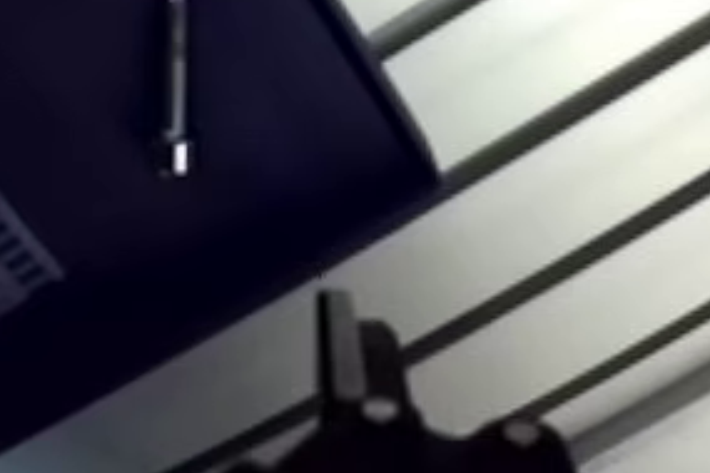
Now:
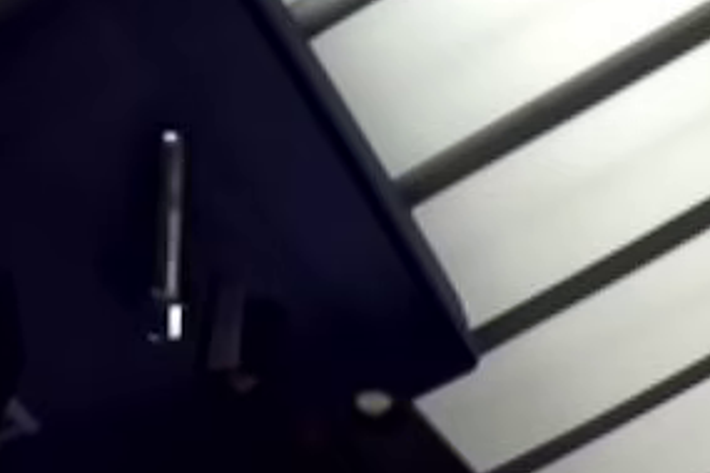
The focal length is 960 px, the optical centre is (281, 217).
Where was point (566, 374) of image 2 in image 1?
[529, 217]
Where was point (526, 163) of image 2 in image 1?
[480, 20]
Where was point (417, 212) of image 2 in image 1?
[387, 64]
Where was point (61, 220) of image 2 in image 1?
[84, 78]
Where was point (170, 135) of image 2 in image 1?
out of view
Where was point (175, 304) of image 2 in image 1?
[181, 142]
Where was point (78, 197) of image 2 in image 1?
[99, 57]
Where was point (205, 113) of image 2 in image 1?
out of view
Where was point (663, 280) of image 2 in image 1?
[611, 127]
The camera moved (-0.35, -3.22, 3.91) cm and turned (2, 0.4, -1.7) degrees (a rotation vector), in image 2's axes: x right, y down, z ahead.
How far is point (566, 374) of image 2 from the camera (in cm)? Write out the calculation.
In image 1: (529, 217)
Lens distortion: too large to triangulate
Estimated depth ≈ 25.9 cm
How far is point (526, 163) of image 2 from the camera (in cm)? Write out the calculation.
In image 1: (480, 20)
Lens distortion: too large to triangulate
Estimated depth ≈ 22.9 cm
